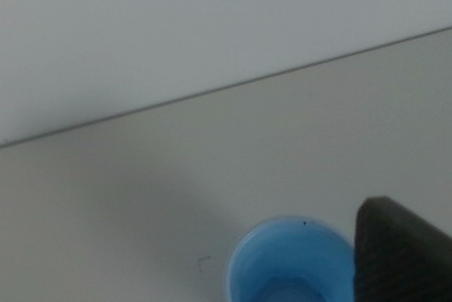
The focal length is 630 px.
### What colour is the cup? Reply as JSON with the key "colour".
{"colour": "blue"}

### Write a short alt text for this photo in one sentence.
A blue cup on a pale grey surface, with a dark gripper finger beside it.

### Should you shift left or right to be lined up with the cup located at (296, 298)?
Right

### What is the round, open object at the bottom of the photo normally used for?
Holding drinks

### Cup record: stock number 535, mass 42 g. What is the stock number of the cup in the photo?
535

